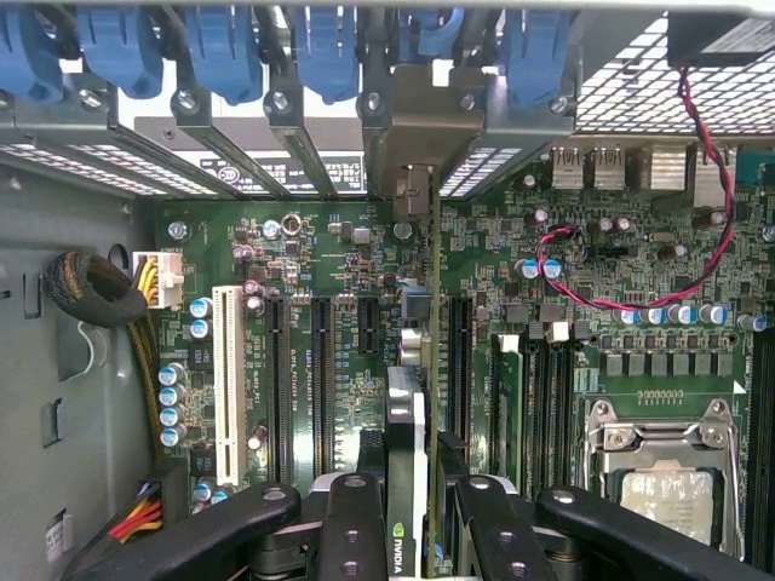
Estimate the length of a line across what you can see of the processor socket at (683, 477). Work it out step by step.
Physical size: about 7.2 cm
Edge pixels: (584, 477), (739, 478)
Size in pixels = sqrt((739 - 584)^2 + (478 - 477)^2) = 155 px
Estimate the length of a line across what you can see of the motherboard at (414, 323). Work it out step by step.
Physical size: about 26.4 cm
Edge pixels: (184, 296), (752, 364)
Size in pixels = sqrt((752 - 184)^2 + (364 - 296)^2) = 572 px
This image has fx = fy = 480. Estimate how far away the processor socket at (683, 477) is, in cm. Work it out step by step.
Distance from the camera = focal length * physical size / size in pixels = 480 * 7.2 / 155 = 22.3 cm
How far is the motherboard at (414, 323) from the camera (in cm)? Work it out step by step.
Distance from the camera = focal length * physical size / size in pixels = 480 * 26.4 / 572 = 22.2 cm
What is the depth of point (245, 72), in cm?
9.2
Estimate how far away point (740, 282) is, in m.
0.218
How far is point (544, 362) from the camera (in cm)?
21.6
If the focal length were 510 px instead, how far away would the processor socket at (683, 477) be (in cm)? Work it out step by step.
Distance from the camera = focal length * physical size / size in pixels = 510 * 7.2 / 155 = 23.7 cm
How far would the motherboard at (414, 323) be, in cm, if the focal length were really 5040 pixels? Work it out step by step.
Distance from the camera = focal length * physical size / size in pixels = 5040 * 26.4 / 572 = 232.6 cm
